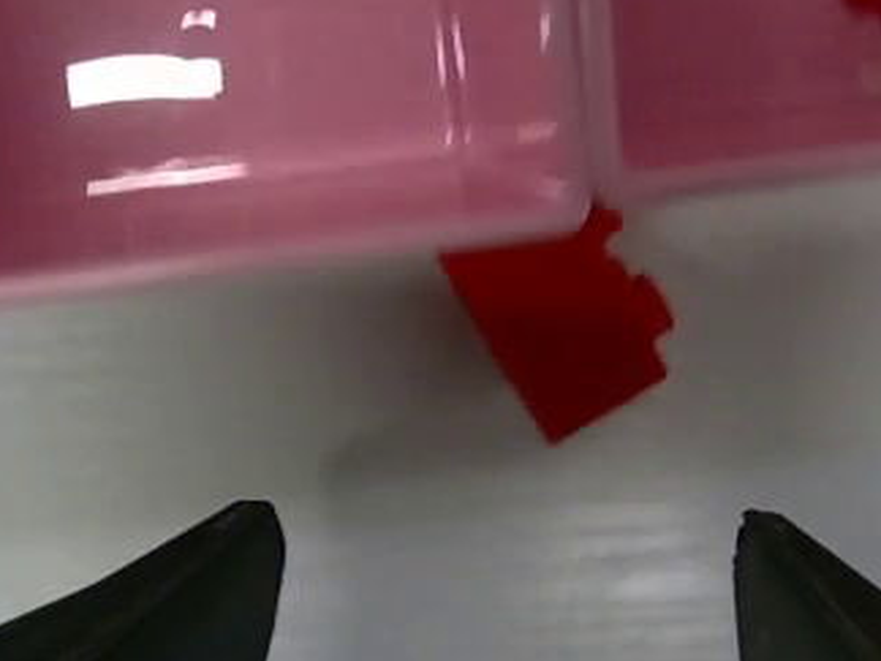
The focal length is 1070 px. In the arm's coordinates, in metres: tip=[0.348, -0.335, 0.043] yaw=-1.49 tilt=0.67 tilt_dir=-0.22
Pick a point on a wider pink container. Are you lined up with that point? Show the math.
Wider pink container: at (31, 23)
Where the gripper would land if it went straight down: (463, 478)
Error right in the picture ≈ -0.058 m
Error up in the picture ≈ 0.068 m
Picture right, in the arm's axes = (cos(yaw), sin(yaw)) = (cos(-1.49), sin(-1.49)) = (0.081, -0.997)
Picture up, in the arm's axes = (-sin(yaw), cos(yaw)) = (0.997, 0.081)
Move = error right * picture right + error up * picture up = -0.058 * (0.081, -0.997) + 0.068 * (0.997, 0.081) = (0.063, 0.063) m
New position = tip + move = (0.348, -0.335) + (0.063, 0.063) = (0.411, -0.272) m
Length of the move = sqrt(0.063^2 + 0.063^2) = 0.089 m
Lined up (within 0.02 m)? 0.089 >= 0.02, so no
